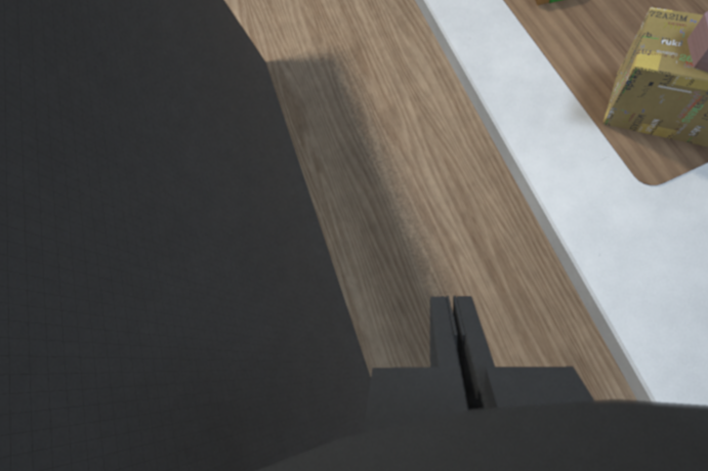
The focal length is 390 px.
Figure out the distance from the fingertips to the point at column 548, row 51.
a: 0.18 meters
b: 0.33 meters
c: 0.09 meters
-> b
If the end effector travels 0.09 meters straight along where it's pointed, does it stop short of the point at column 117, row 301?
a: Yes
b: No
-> a
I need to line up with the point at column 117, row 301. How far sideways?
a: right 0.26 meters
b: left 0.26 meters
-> b
